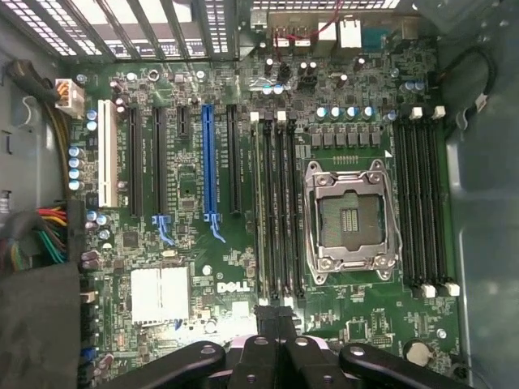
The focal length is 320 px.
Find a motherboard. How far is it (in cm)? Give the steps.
Pixel: (278, 178)
Edge pixels: (86, 227), (448, 206)
Size in the image = sqrt((448 - 86)^2 + (227 - 206)^2) = 363 px
Real size ≈ 30.2 cm
Distance = focal length * real size / size in the image = 320 * 30.2 / 363 = 26.6 cm
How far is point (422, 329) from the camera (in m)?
0.267
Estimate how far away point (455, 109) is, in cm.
26.6
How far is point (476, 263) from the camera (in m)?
0.251
